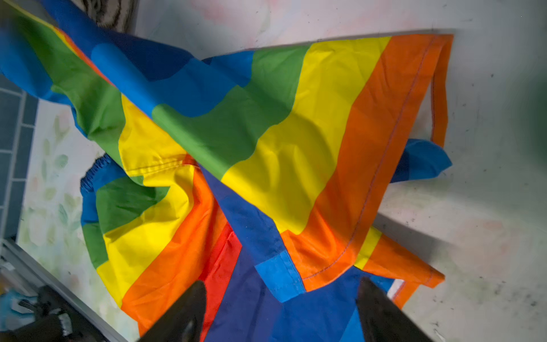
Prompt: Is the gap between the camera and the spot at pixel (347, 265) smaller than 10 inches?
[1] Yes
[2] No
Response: 1

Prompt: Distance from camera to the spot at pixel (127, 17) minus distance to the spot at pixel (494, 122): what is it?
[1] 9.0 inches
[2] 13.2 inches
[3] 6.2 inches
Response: 3

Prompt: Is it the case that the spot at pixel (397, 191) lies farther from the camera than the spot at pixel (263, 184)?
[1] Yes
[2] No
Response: 1

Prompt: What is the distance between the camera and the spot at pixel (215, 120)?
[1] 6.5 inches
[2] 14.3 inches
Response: 1

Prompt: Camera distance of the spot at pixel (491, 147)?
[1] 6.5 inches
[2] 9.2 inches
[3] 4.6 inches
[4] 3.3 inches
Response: 1

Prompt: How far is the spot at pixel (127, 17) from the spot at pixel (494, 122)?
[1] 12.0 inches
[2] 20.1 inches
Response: 2

